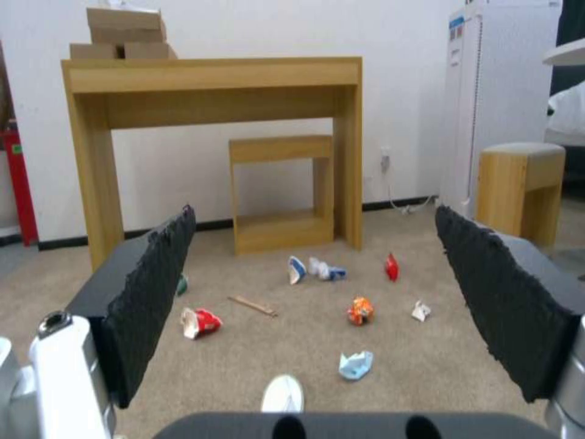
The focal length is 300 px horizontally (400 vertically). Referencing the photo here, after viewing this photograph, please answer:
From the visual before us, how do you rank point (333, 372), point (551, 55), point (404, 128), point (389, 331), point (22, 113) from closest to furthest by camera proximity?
point (333, 372), point (389, 331), point (551, 55), point (22, 113), point (404, 128)

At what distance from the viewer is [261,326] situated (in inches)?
42.37

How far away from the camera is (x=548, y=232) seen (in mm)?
1579

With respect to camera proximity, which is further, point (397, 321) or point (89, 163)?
point (89, 163)

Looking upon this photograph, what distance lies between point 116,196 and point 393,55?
2009 millimetres

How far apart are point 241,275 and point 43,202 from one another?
4.644ft

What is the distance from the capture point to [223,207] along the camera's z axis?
6.884ft

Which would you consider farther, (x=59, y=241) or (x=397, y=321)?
(x=59, y=241)

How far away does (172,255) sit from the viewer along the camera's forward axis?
8.4cm

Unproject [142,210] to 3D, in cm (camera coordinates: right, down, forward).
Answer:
(-103.0, -4.3, 198.7)

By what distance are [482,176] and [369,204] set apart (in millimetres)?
869

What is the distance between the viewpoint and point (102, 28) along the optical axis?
4.167 feet

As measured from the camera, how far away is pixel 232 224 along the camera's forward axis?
2.098m

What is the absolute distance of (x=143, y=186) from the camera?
196.9 centimetres

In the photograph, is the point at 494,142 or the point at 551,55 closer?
the point at 551,55

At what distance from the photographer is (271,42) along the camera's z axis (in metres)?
1.992

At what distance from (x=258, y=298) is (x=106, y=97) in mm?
1192

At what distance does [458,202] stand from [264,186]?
131.1 cm

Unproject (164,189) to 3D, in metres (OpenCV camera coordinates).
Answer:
(-0.882, -0.149, 2.002)

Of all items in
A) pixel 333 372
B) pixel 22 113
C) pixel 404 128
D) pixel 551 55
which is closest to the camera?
pixel 333 372

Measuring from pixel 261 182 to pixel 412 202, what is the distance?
49.23 inches

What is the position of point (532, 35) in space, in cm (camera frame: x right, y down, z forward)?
(141.2, -81.6, 171.9)

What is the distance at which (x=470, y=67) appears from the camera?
1740mm
